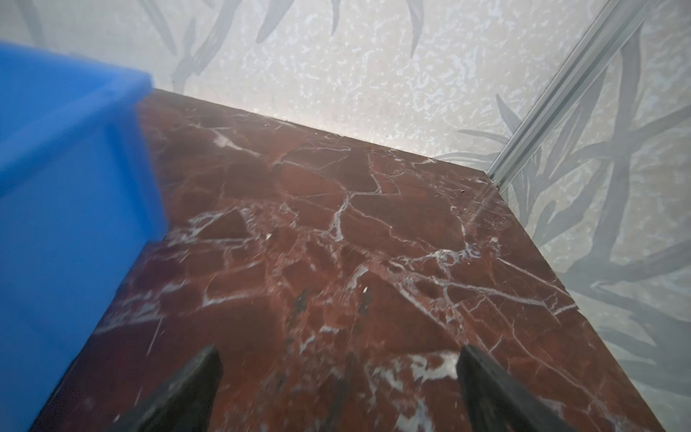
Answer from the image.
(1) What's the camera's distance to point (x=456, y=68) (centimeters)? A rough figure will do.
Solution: 39 centimeters.
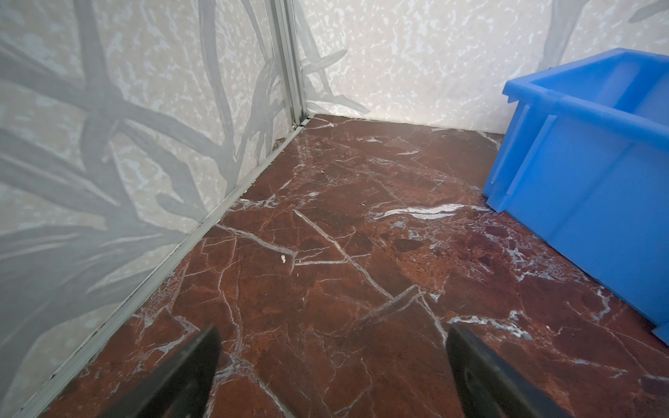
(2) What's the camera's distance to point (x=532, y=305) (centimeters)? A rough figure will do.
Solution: 18 centimeters.
